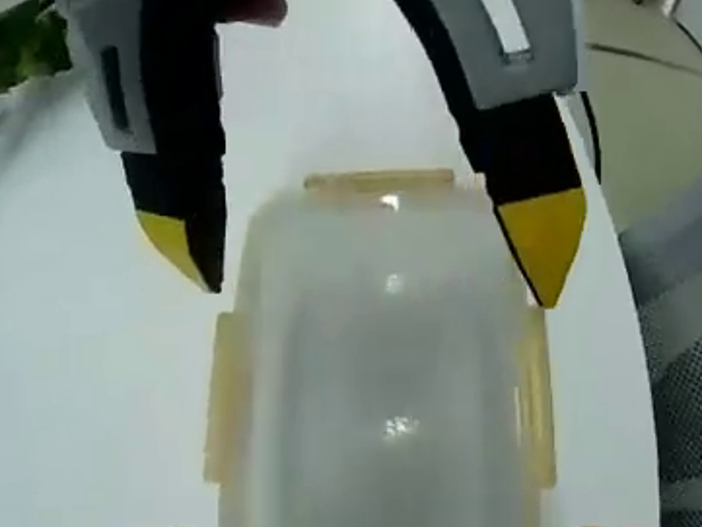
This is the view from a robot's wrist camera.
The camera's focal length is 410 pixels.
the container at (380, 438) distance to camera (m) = 0.19
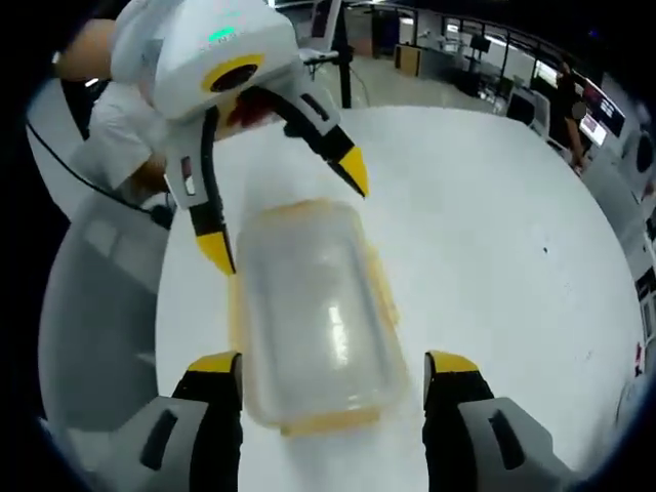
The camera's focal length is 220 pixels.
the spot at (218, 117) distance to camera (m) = 0.11
